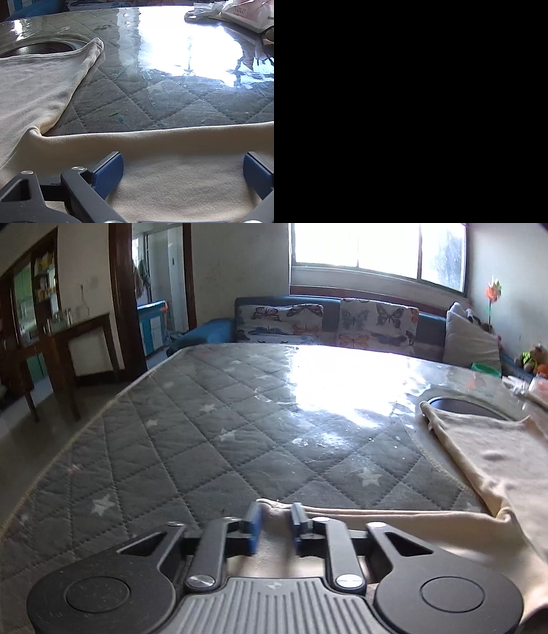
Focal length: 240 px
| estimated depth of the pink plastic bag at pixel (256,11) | 0.348 meters |
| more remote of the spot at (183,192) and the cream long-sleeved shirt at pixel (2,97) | The cream long-sleeved shirt at pixel (2,97) |
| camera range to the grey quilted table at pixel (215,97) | 0.228 meters |
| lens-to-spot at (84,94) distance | 0.259 meters |
